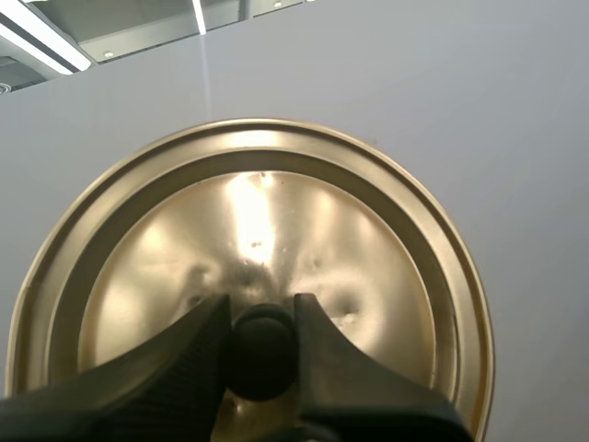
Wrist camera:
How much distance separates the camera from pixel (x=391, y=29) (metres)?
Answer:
around 0.351 m
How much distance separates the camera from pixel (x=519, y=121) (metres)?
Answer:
around 0.332 m
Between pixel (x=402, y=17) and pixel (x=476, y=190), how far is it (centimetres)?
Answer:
around 18.6 cm
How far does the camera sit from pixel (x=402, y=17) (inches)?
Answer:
around 13.9 in
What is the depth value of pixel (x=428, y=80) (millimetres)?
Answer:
around 348 mm
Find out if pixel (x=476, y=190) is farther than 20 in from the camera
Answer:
no
